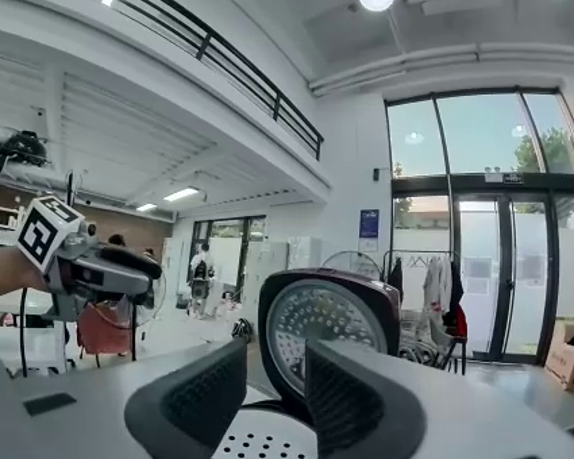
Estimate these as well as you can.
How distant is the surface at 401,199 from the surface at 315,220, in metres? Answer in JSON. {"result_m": 1.504}
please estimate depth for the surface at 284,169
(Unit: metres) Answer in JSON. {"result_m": 2.571}
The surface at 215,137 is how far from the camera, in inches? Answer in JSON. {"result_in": 74.6}
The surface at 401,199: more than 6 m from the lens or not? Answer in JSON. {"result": false}
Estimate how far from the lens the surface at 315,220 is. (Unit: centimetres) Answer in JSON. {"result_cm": 364.6}
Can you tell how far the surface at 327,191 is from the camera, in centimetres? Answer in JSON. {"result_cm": 357.7}
